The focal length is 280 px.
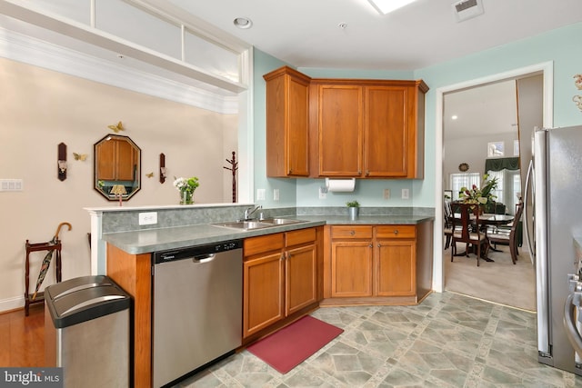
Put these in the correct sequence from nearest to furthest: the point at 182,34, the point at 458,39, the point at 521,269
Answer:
the point at 182,34
the point at 458,39
the point at 521,269

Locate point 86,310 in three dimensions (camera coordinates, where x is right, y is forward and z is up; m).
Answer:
(-1.00, 1.35, -0.57)

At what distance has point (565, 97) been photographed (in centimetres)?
249

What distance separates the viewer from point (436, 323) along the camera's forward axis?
2.49 m

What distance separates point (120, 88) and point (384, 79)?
10.8 ft

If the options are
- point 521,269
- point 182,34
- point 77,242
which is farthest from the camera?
point 521,269

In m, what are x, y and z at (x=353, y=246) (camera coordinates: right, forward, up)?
(0.63, 2.80, -0.53)

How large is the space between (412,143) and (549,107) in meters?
1.18

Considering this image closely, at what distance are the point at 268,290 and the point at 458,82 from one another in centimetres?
303

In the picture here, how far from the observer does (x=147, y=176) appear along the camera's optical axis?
12.6 ft

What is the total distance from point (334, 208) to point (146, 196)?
102 inches

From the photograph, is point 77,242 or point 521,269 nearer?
point 77,242

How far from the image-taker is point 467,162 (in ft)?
29.3

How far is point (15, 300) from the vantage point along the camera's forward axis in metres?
2.84

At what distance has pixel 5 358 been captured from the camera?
1999mm

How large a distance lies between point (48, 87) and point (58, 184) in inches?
41.9

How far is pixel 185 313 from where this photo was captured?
1670 millimetres

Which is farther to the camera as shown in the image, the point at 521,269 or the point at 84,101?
the point at 521,269

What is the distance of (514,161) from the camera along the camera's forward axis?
788 cm

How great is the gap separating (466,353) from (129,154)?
4148 millimetres

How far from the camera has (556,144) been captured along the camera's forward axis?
1.83 metres

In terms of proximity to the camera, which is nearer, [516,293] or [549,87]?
[549,87]

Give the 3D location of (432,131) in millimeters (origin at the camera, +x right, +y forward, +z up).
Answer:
(1673, 3270, 742)
